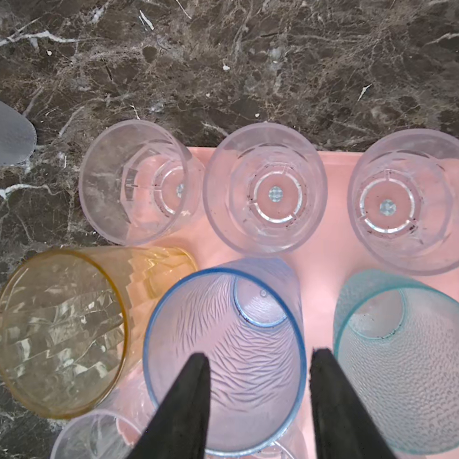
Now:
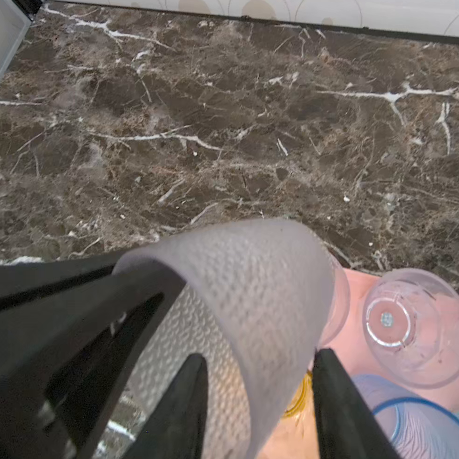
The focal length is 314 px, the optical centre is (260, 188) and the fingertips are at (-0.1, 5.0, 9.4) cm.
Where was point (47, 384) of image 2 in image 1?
out of view
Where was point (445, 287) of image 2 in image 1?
[303, 142]
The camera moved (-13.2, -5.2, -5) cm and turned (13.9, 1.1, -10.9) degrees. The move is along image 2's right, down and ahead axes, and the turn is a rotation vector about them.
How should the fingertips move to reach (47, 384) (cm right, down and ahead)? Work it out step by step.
Same point in image 1: out of view, so can't triangulate
Depth by eye ≈ 7.8 cm
Right of the camera ≈ -5.3 cm
Down from the camera ≈ 4.6 cm
Offset = (right, down, depth) − fingertips = (-5.3, 4.6, 7.8) − (-0.1, 5.0, 9.4) = (-5.2, -0.4, -1.6) cm
Would the fingertips close on that exact spot? no
